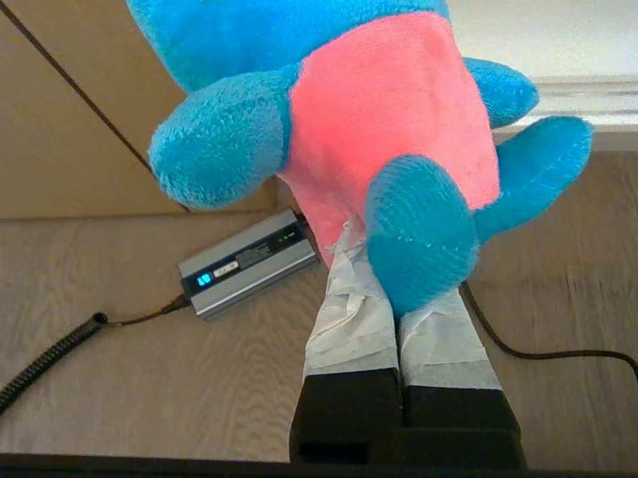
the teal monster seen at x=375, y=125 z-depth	123 millimeters
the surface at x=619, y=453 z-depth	581 millimeters
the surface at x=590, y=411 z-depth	605 millimeters
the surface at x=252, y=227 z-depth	731 millimeters
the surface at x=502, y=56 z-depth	771 millimeters
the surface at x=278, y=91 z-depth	130 millimeters
